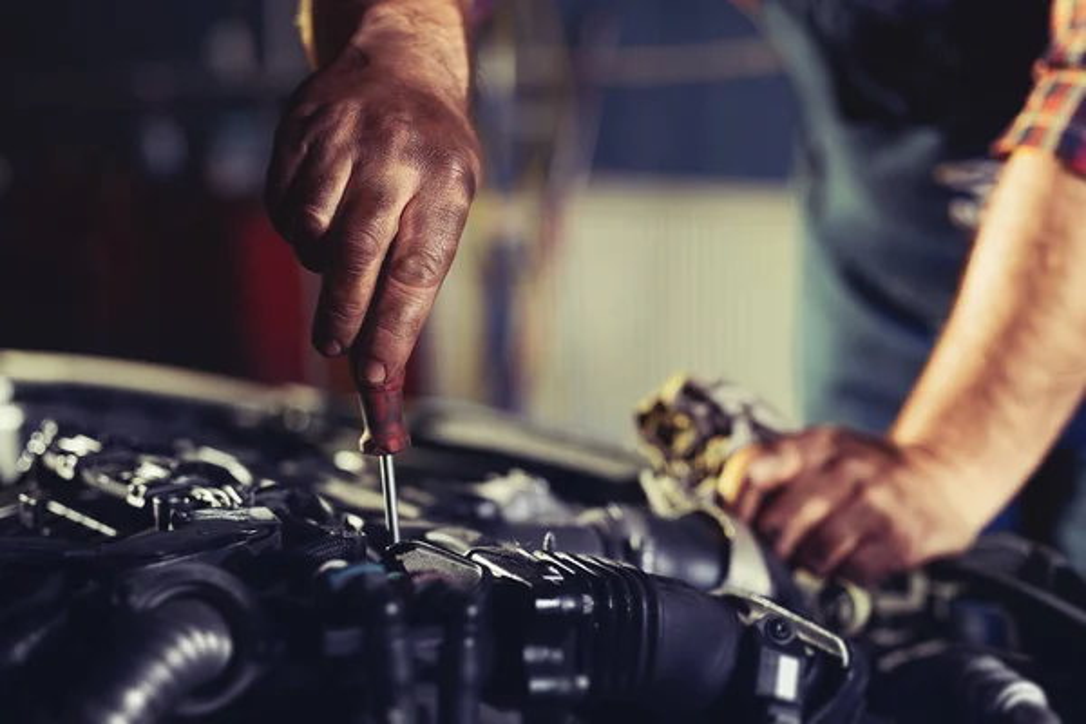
What would the screwdriver shaft located at (390, 495) measure tip to tip? Round it. Answer: Based on the photo, the length of the screwdriver shaft located at (390, 495) is estimated at 2 inches.
